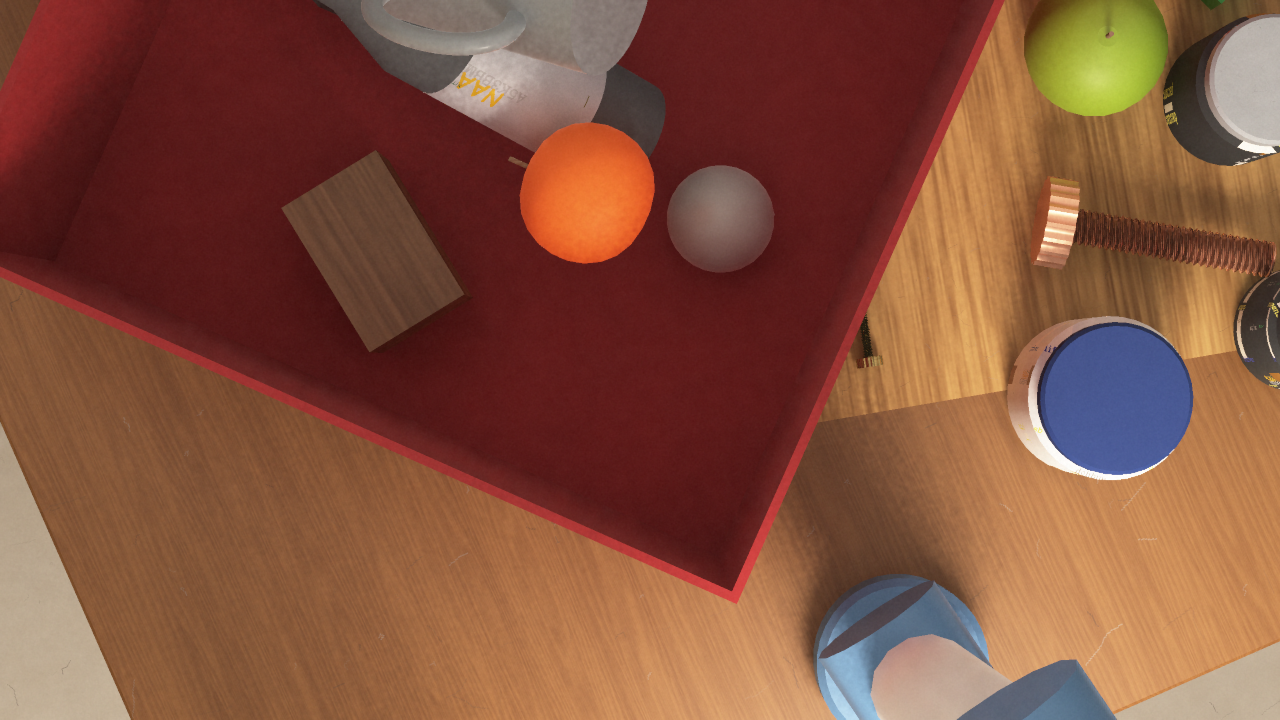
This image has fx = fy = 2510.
How much distance separates the camera from pixel <80, 165>?
=> 4.3 ft
How much distance separates the camera from the block at <377, 252>?
=> 4.2 ft
How much distance separates the camera from pixel <537, 179>?
=> 4.0 ft
How much distance separates the camera from pixel <741, 59>?
=> 4.5 ft
How much distance separates the camera from the jar at <1100, 397>?
=> 4.1 ft
